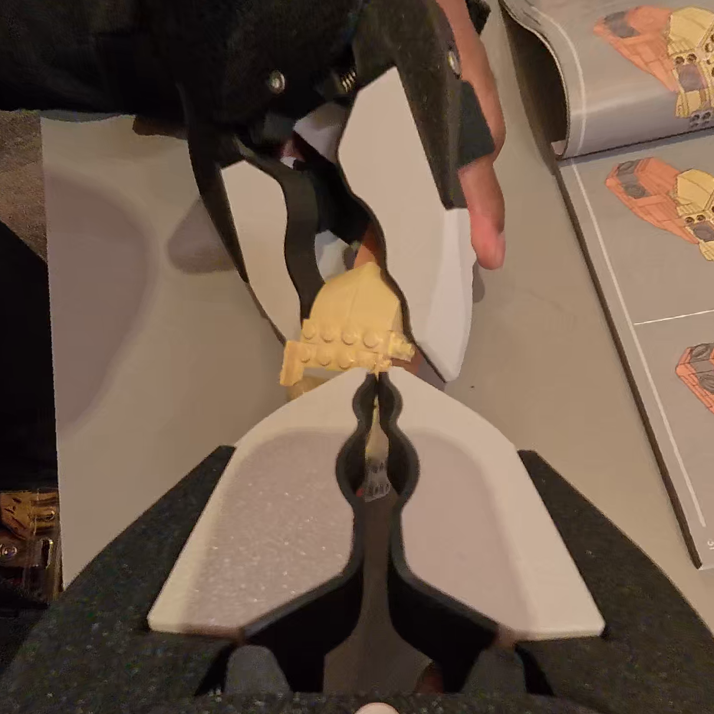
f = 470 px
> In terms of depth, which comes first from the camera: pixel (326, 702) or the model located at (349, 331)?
pixel (326, 702)
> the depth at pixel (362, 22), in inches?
5.6 in
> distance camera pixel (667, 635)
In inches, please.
2.3 in
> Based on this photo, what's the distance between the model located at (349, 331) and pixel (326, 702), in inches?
4.6 in
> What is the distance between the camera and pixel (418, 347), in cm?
15.8 cm
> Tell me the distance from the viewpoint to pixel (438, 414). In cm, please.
10.4 cm
